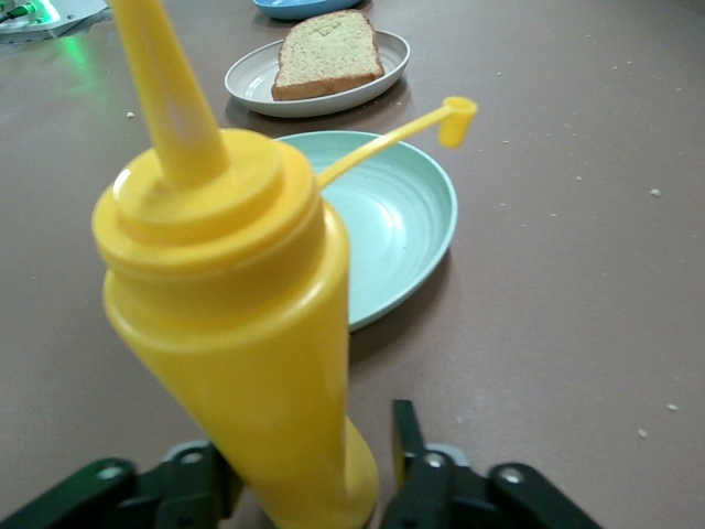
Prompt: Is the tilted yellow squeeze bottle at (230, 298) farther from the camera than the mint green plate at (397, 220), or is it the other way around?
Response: the mint green plate

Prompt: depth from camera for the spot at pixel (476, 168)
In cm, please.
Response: 32 cm

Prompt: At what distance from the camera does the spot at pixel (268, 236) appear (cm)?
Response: 6 cm

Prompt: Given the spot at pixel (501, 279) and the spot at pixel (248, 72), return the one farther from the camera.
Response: the spot at pixel (248, 72)

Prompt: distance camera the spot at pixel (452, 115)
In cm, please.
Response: 13 cm

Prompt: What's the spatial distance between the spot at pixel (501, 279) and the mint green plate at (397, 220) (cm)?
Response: 8 cm

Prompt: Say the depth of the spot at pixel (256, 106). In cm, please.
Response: 40 cm

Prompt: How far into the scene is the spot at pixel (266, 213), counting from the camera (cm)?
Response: 6 cm

